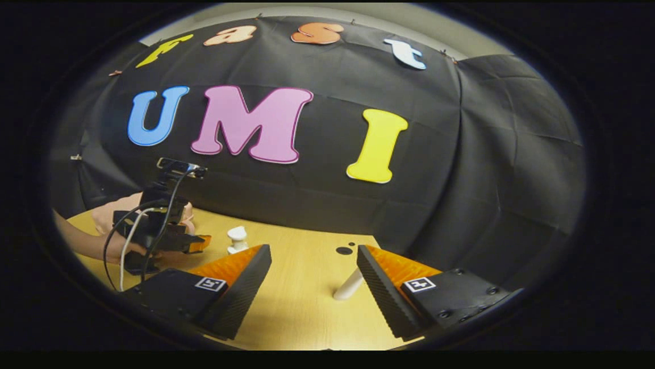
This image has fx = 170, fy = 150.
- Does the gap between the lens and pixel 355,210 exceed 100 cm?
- no
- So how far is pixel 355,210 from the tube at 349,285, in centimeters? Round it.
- ~34 cm
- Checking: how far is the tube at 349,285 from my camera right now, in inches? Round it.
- ~11 in
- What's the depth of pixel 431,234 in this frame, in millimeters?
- ~621 mm
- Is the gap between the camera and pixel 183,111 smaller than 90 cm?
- yes
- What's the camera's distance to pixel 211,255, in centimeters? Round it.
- ~34 cm
